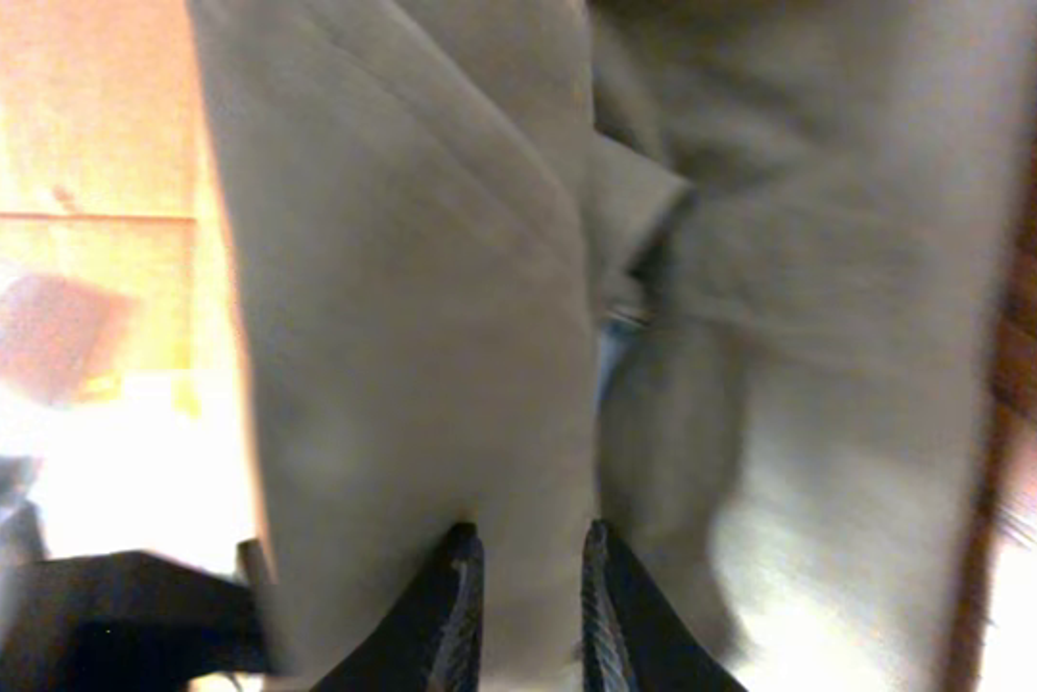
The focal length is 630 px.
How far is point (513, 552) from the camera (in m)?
0.108
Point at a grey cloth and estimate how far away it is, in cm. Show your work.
Location: (444, 218)
Endpoints: (250, 345), (984, 345)
Apparent span = 984 - 250 = 734 px
Physical span ≈ 11.5 cm
Depth = focal length · physical span / apparent span = 630 · 11.5 / 734 = 9.9 cm
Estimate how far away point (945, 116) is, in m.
0.102
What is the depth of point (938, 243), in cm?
10.4
